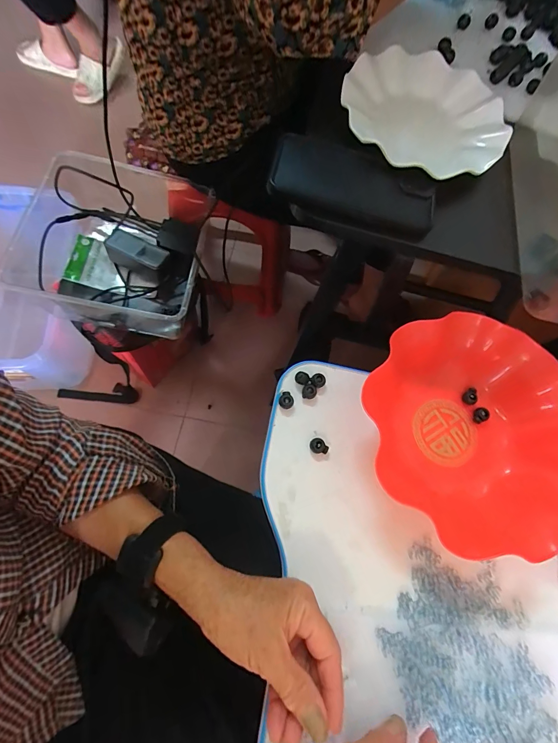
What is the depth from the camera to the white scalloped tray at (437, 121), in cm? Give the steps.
Edge pixels: (340, 103), (503, 103)
Physical size across the line of sight ≈ 17.8 cm
Size in pixels = 503 - 340 = 163 px
Focal length ≈ 350 px
Distance from the camera = focal length * physical size / size in pixels = 350 * 17.8 / 163 = 38.2 cm
